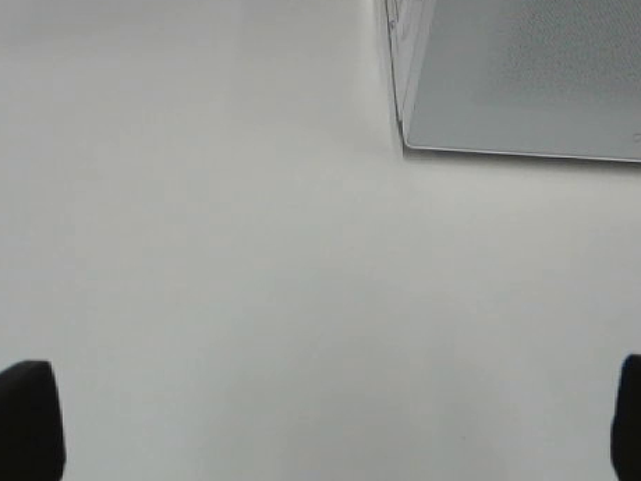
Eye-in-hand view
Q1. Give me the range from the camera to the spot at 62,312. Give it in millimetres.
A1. Maybe 412 mm.

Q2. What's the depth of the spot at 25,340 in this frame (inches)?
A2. The depth is 15.7 in.

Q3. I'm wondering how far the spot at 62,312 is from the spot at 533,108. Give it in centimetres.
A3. Estimated: 33.9 cm.

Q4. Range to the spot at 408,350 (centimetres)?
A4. Approximately 41.1 cm.

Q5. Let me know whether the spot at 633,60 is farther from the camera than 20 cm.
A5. Yep

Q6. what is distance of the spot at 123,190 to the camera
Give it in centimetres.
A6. The depth is 48.3 cm.

